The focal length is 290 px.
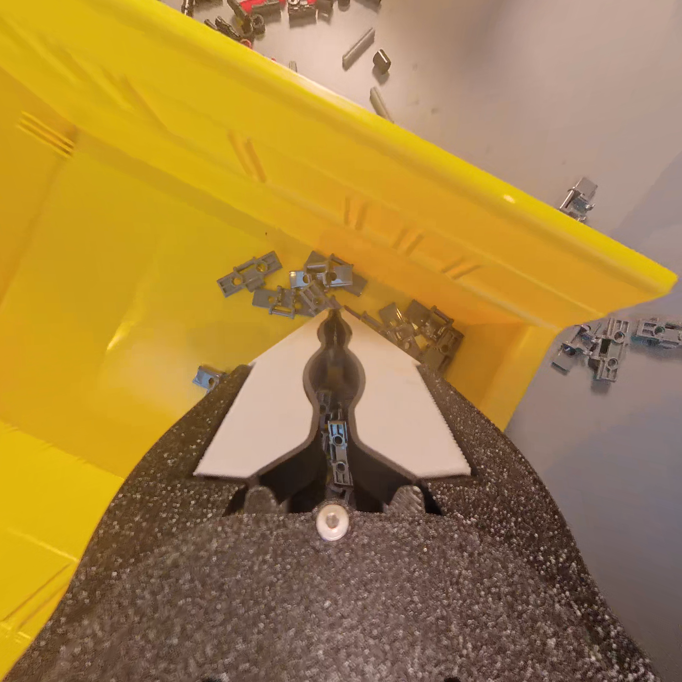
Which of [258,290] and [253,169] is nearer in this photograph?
[253,169]

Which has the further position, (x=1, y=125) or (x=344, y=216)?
(x=1, y=125)

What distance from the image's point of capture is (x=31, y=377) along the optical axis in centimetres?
17.6

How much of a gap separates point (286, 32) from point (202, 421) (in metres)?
0.223

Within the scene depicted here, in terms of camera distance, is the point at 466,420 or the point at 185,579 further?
the point at 466,420

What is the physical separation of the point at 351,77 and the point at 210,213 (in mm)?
116

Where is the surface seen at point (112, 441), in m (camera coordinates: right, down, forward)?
(-0.142, 0.063, 0.179)

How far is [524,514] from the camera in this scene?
5.7 cm

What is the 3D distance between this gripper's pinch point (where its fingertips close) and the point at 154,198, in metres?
0.133

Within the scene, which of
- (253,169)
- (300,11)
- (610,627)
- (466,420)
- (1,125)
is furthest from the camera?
(300,11)

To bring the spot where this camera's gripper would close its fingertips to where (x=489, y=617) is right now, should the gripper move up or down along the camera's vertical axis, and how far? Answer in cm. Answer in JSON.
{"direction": "down", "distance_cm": 5.5}

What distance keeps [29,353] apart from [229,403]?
0.607 feet

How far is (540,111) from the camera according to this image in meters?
0.170

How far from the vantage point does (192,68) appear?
79mm

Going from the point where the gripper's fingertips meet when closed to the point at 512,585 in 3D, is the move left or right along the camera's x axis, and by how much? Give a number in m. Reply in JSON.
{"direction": "right", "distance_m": 0.027}

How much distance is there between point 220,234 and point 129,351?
9.1 cm

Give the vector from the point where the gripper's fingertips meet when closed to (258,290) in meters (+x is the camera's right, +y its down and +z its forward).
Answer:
(-0.049, -0.015, 0.015)

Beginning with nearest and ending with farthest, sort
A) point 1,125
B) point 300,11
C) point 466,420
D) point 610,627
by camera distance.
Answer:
point 610,627, point 466,420, point 1,125, point 300,11

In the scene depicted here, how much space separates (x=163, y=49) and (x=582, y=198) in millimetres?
208

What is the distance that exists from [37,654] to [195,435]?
0.126 ft

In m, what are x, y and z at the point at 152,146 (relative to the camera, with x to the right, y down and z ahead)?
(-0.094, -0.097, 0.142)

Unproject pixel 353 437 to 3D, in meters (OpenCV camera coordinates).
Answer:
(0.003, 0.025, 0.072)

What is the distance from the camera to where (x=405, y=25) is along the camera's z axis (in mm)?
168

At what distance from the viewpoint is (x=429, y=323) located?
16.9cm

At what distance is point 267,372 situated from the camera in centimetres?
9.4

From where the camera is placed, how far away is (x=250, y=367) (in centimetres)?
9.6

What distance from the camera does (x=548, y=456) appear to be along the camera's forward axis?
0.592ft
